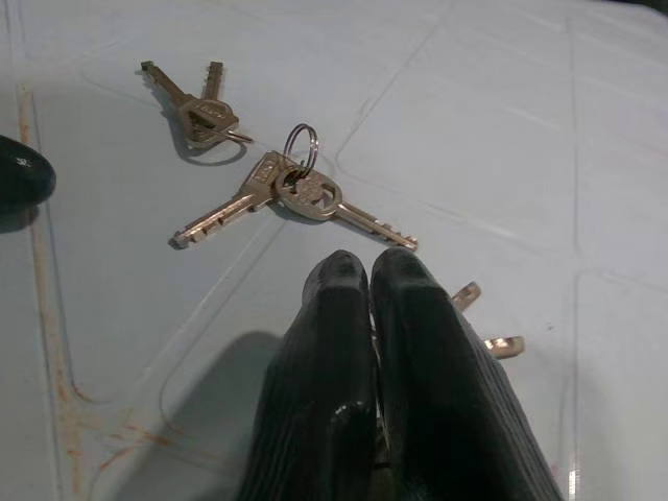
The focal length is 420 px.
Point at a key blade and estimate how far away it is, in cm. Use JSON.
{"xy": [349, 213], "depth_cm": 14.4}
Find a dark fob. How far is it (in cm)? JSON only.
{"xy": [26, 172], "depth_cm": 11.9}
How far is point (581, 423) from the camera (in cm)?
11.9
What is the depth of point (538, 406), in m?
0.12
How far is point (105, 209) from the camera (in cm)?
12.6
